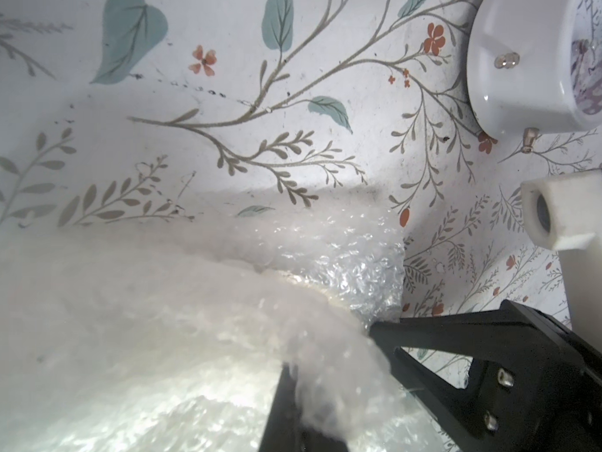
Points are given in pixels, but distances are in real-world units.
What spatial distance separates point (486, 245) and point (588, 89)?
0.109 metres

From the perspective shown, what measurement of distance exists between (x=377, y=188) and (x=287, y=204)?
0.055 meters

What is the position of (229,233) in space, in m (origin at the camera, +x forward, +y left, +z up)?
(0.139, 0.034, -0.003)

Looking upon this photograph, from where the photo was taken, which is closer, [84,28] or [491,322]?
[84,28]

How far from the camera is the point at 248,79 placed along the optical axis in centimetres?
12.2

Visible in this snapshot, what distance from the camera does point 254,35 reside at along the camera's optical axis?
0.119 metres

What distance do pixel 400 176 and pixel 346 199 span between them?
0.122ft

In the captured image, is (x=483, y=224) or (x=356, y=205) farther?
(x=483, y=224)

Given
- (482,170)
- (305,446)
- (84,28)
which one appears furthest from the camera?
(482,170)

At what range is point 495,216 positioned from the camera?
217mm

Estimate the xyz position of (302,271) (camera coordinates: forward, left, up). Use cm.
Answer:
(14.9, -0.1, -2.1)

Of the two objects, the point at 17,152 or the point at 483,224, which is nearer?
the point at 17,152

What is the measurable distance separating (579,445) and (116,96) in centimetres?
20.9

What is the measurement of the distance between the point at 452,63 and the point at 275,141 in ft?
0.384

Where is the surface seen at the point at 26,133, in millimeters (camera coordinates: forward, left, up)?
(101, 93, 30)

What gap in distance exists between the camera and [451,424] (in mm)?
141

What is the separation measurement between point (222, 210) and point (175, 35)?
2.64 inches

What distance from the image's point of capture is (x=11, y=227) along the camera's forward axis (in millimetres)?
106

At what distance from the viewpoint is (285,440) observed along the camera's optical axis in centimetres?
6.5

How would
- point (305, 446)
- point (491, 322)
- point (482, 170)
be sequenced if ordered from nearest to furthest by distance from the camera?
point (305, 446) → point (491, 322) → point (482, 170)

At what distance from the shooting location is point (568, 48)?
0.427 ft

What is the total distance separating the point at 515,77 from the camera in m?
0.146

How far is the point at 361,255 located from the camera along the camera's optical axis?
158mm
